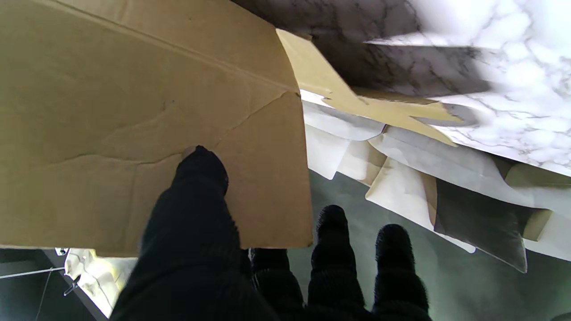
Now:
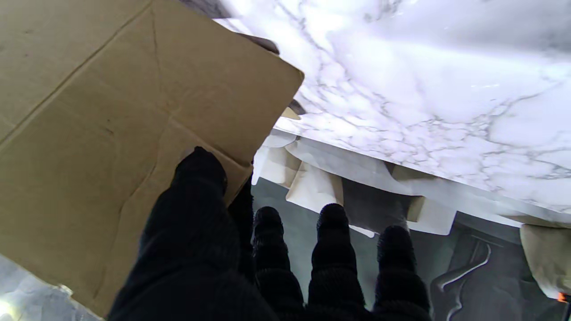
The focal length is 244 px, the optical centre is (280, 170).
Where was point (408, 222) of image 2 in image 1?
[525, 240]
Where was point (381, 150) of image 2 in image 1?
[516, 146]
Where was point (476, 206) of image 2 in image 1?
out of view
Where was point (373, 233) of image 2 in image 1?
[474, 248]
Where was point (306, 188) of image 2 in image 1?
[391, 188]
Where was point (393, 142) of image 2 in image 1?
[547, 134]
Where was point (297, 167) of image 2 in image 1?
[381, 163]
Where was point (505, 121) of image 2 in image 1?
out of view
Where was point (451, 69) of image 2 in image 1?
out of view
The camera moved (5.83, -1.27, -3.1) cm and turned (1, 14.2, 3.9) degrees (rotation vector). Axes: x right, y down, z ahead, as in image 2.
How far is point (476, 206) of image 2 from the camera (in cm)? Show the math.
Match in image 1: out of view, so can't triangulate
Depth ~ 73.9 cm
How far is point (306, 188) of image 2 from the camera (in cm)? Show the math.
Match in image 1: (391, 188)
Lens distortion: small
Corrected for the turn = (391, 188) rotated by (-1, -14.2, -3.9) degrees = (325, 186)
Parallax in x = 325 - 306 = 19 px
Pixels from centre = 325 - 280 = 45 px
Depth = (focal length * move right - pixels from centre * move ahead) / parallax = (244 * 5.83 - 45 * (-3.1)) / 19 = (1422.52 - (-139.5)) / 19 = 1562.02 / 19 = 82.2 cm
